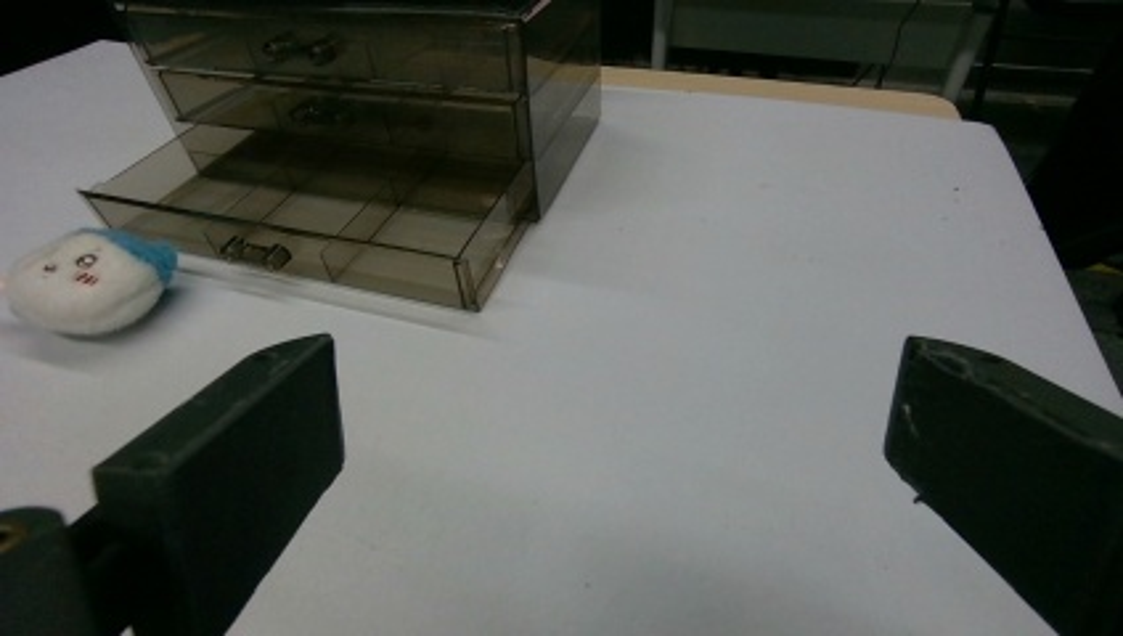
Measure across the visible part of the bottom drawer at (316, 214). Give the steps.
Real size ≈ 23.0 cm
Edge pixels: (97, 188), (517, 238)
Size in the image = sqrt((517 - 97)^2 + (238 - 188)^2) = 423 px
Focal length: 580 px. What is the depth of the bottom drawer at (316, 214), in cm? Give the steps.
Distance from the camera = focal length * real size / size in the image = 580 * 23.0 / 423 = 31.5 cm
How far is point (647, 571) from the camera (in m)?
0.18
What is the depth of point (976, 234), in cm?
29.1
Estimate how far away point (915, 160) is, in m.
0.34
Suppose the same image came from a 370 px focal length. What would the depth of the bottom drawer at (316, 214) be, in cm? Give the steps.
Distance from the camera = focal length * real size / size in the image = 370 * 23.0 / 423 = 20.1 cm
